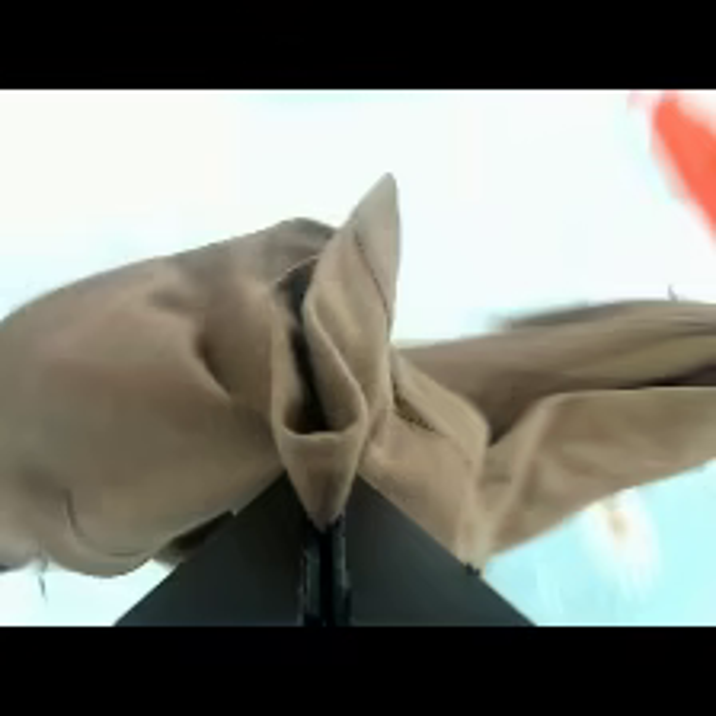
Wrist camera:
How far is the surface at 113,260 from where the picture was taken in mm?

589 millimetres

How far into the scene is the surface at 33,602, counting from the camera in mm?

472 millimetres

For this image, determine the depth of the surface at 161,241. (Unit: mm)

613 millimetres

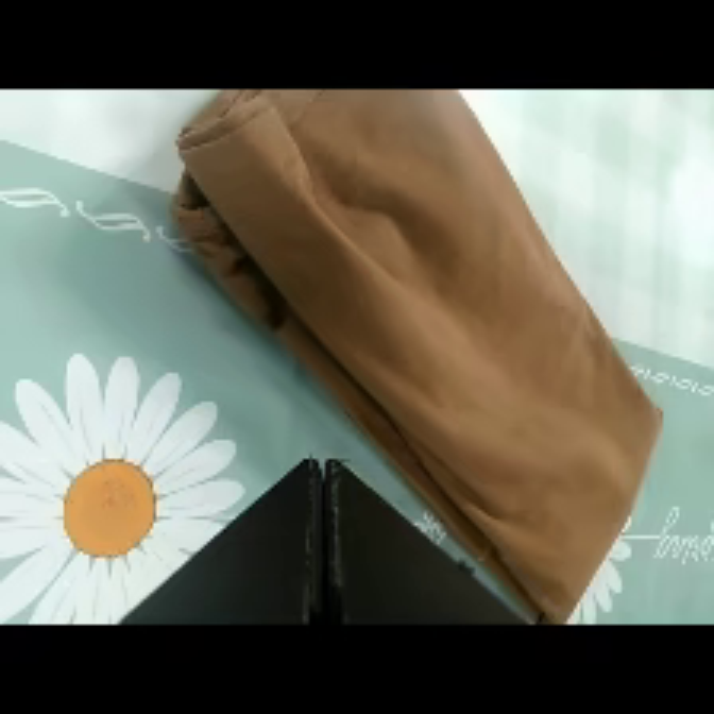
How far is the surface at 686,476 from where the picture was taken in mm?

575 millimetres

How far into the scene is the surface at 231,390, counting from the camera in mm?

335 millimetres

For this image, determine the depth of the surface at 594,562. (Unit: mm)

461 millimetres

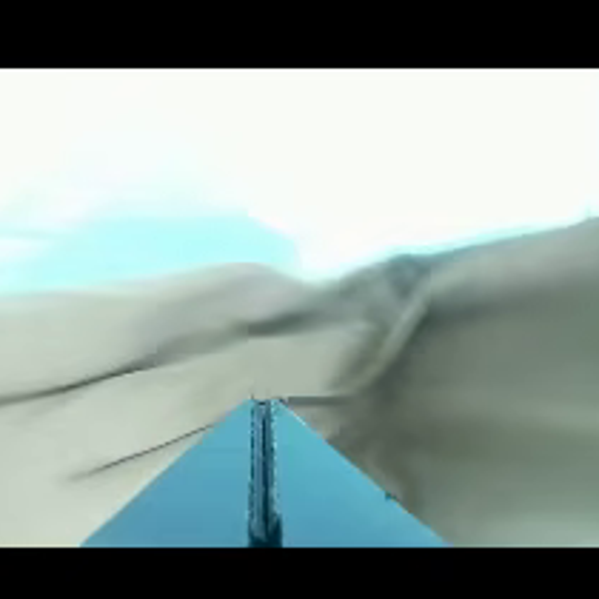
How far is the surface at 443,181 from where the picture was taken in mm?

447 millimetres

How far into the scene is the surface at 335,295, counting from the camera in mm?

385 millimetres

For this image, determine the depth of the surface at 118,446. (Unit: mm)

290 millimetres

